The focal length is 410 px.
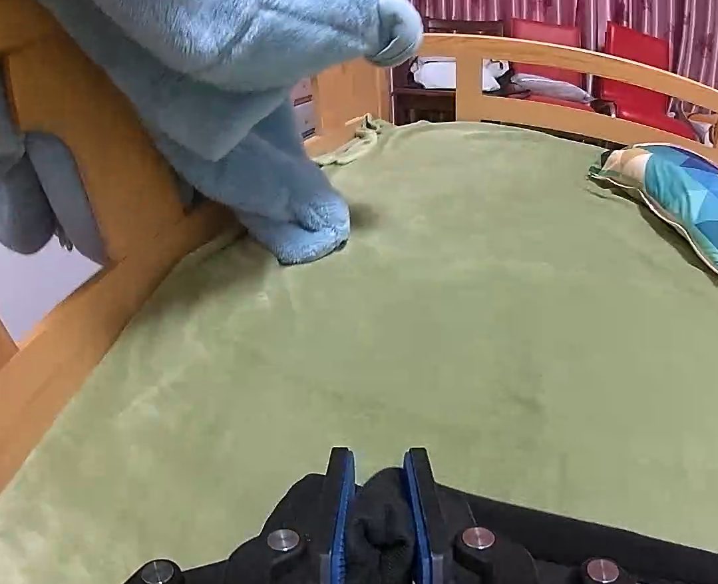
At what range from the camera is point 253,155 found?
0.42 meters

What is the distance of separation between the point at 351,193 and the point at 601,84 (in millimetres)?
1752

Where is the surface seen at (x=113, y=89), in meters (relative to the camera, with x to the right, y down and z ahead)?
(-0.235, -0.206, 0.310)

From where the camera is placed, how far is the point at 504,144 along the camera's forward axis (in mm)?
780

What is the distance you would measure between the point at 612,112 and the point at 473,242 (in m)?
1.39

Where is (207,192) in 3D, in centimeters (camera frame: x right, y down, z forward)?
(-16.2, -11.2, 41.5)

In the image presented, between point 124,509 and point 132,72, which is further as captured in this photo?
point 132,72

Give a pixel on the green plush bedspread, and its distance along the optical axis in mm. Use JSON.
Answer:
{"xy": [516, 320], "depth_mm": 338}

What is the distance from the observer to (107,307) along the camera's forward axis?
355mm

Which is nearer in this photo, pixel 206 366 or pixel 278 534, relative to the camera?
pixel 278 534

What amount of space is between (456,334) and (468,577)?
0.908 feet

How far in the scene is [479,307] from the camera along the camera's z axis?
1.169 ft

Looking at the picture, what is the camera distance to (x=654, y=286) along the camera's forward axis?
1.226ft

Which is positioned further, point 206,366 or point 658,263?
point 658,263

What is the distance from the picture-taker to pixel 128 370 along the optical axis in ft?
1.02

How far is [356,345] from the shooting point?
0.33m

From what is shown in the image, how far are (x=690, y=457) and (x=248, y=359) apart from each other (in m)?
0.35

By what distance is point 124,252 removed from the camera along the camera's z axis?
0.38 meters
